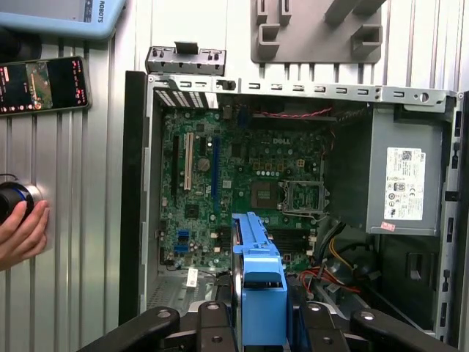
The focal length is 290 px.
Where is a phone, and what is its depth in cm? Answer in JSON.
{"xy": [39, 86], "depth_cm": 44.3}
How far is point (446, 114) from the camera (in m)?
0.300
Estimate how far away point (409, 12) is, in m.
0.463
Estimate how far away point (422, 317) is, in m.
0.340
